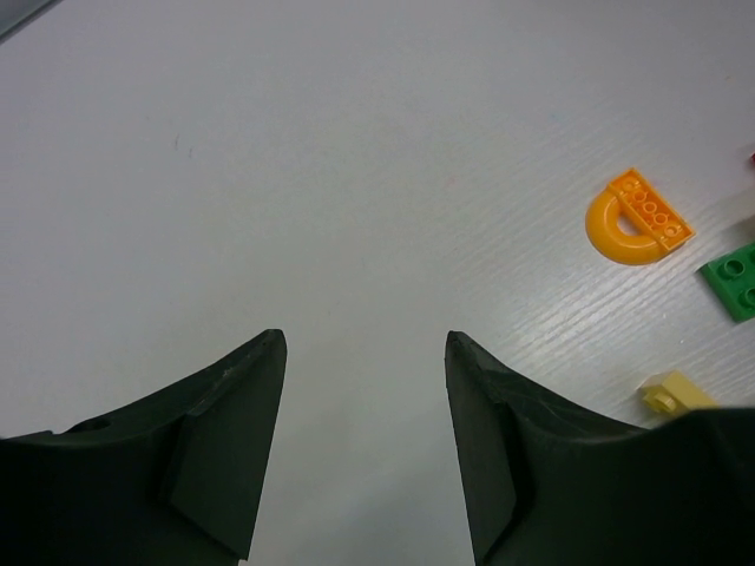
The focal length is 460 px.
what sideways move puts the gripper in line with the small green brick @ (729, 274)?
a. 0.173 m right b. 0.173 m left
a.
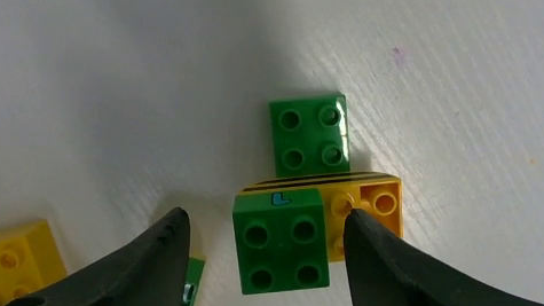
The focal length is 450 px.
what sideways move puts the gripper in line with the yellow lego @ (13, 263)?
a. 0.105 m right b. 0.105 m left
b.
